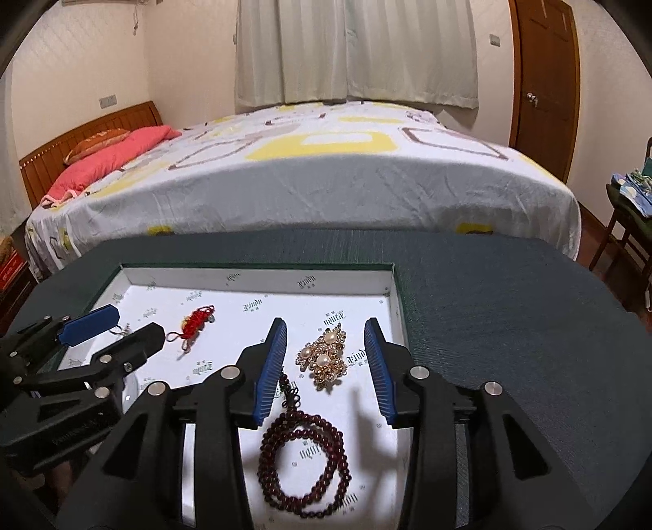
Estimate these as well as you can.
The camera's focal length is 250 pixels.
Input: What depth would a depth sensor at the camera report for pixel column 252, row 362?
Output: 8.7 cm
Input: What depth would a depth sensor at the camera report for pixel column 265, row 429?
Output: 13.6 cm
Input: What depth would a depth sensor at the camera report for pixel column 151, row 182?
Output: 42.2 cm
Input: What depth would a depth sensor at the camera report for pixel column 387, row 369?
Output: 8.3 cm
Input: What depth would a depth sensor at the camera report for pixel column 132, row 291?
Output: 25.2 cm
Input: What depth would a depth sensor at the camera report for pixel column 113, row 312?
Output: 14.3 cm
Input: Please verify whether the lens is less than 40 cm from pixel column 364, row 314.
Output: yep
